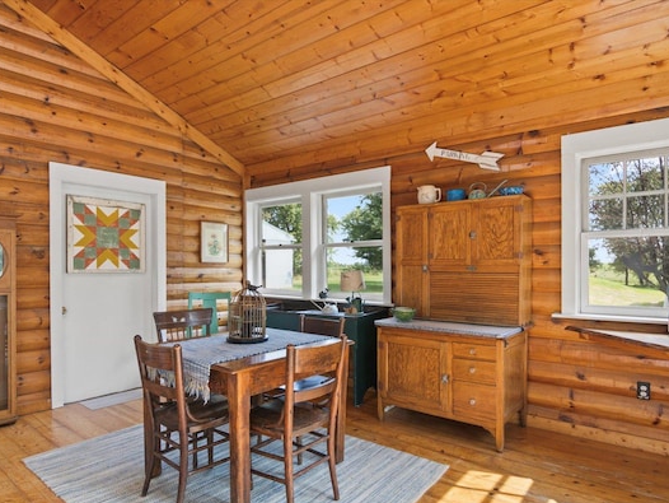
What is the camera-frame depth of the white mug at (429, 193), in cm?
378.4
